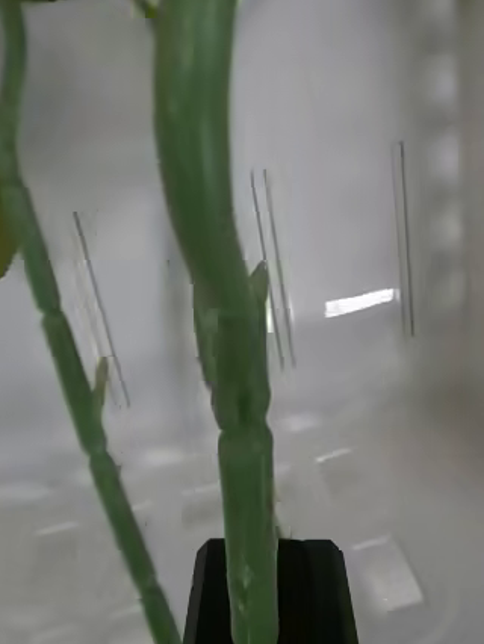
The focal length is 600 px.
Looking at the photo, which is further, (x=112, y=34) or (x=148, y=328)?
(x=148, y=328)

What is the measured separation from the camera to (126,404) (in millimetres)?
205

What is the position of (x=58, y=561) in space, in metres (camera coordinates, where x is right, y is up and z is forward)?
(-0.059, -0.076, 0.200)

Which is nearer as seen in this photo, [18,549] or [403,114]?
[403,114]

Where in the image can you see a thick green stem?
(215, 153)

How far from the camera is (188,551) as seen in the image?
0.194 metres

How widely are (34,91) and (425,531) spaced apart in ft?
0.569

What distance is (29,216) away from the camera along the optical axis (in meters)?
0.174

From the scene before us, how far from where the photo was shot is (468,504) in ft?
0.612

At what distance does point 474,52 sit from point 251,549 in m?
0.159

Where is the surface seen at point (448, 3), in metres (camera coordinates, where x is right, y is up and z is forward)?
(0.061, 0.095, 0.166)

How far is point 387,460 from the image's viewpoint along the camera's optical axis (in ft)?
0.682

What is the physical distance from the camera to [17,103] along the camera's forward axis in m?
0.161

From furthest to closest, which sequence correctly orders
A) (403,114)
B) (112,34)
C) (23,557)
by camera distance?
(23,557) > (403,114) > (112,34)

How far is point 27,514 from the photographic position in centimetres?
21.2

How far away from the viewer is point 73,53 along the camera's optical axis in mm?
159

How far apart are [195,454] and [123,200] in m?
0.091

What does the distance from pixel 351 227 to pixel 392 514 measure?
0.093 meters
